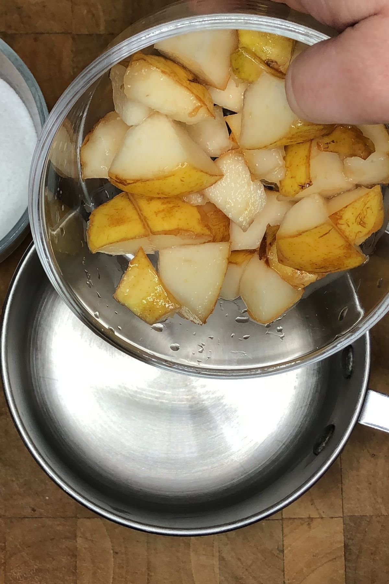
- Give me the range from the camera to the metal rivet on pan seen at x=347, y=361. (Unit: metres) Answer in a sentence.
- The z-distance from the camera to the metal rivet on pan seen at x=347, y=361 is 0.313 m.
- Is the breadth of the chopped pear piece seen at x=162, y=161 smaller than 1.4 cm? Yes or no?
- no
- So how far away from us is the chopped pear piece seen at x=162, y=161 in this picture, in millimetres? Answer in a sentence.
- The estimated depth of the chopped pear piece seen at x=162, y=161 from the camera is 225 mm.
